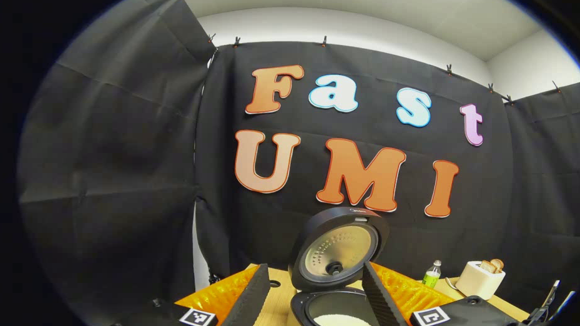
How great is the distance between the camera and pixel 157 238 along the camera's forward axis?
26.91 inches

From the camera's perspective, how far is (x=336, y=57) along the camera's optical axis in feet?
3.003

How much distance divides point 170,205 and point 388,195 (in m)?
0.979

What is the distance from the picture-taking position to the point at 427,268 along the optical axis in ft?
2.223

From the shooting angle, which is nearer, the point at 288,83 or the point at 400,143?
the point at 400,143

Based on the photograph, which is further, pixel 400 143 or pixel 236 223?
pixel 236 223

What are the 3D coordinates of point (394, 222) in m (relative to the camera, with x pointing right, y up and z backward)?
(0.453, -0.286, -0.749)

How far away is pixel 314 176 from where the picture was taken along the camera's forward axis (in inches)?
33.56

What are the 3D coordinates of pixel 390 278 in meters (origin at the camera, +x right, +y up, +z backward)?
(0.064, -0.083, -0.096)

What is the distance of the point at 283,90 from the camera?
94.1 cm

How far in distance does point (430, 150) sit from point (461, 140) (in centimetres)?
20.5

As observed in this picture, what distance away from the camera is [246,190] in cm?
92.9

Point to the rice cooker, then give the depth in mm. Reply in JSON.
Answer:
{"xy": [337, 321], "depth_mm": 361}

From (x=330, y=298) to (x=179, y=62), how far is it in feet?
4.000

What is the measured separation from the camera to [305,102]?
0.907 metres

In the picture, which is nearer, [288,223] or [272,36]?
[288,223]

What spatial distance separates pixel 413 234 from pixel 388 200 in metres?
0.235

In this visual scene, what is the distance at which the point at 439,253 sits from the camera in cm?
67.5
